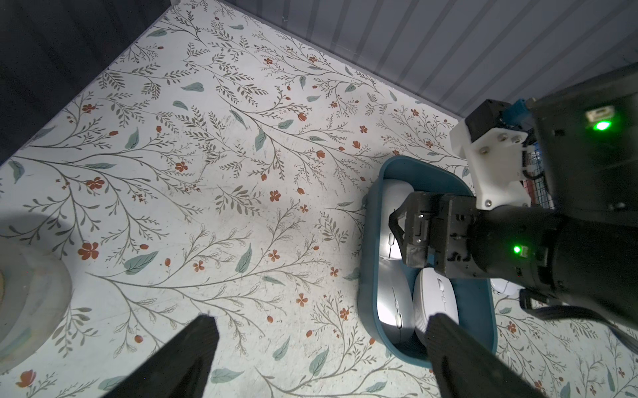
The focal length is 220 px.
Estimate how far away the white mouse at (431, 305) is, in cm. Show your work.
Actual size ≈ 6.0 cm
Edges: (413, 306), (456, 304)
Size in pixels = √((456 - 413)² + (306 - 304)²) = 43 px
Depth = focal length · actual size / size in pixels = 220 · 6.0 / 43 = 30.7 cm
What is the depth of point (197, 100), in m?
0.342
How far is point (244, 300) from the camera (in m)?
0.261
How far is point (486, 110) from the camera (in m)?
0.199
